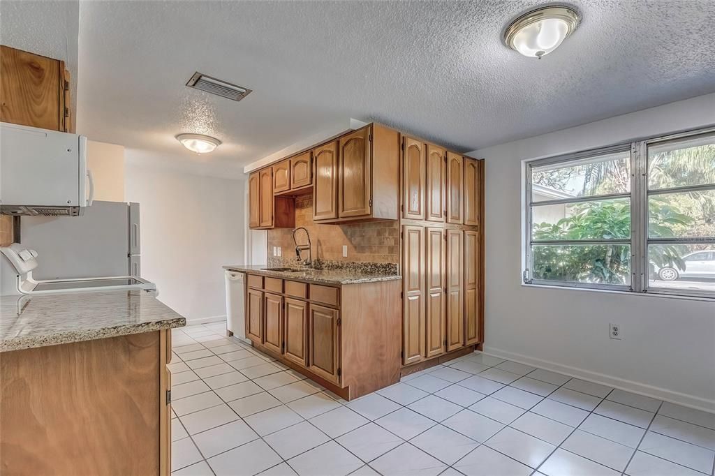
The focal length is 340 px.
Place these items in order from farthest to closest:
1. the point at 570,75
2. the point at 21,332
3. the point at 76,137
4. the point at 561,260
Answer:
the point at 561,260 > the point at 570,75 > the point at 76,137 > the point at 21,332

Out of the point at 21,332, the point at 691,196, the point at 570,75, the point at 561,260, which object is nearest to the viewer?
the point at 21,332

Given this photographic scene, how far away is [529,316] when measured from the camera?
138 inches

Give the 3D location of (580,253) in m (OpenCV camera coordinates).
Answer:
(2.16, 0.15, 3.30)

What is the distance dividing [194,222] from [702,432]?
5.89 m

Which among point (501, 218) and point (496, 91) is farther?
point (501, 218)

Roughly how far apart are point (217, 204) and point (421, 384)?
167 inches

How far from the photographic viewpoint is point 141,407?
4.00ft

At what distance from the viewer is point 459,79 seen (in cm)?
230

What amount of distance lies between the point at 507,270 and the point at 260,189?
325 centimetres

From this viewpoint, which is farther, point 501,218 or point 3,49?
point 501,218

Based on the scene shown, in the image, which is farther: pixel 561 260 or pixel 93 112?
pixel 561 260

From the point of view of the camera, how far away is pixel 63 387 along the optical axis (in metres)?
1.11

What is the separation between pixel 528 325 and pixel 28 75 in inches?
165

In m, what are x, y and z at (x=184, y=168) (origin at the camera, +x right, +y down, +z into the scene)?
(-2.49, -1.00, 4.91)

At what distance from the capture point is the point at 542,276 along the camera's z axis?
3.58 m

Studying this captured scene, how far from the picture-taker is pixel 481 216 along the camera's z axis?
396 cm

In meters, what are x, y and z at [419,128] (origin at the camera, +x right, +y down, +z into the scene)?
(0.60, -1.05, 3.28)

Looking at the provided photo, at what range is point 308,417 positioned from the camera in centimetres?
240

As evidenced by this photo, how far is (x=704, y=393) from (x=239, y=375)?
372 cm

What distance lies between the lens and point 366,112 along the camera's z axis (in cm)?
287

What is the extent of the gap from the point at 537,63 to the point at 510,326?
2.62m

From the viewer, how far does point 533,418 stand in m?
2.38
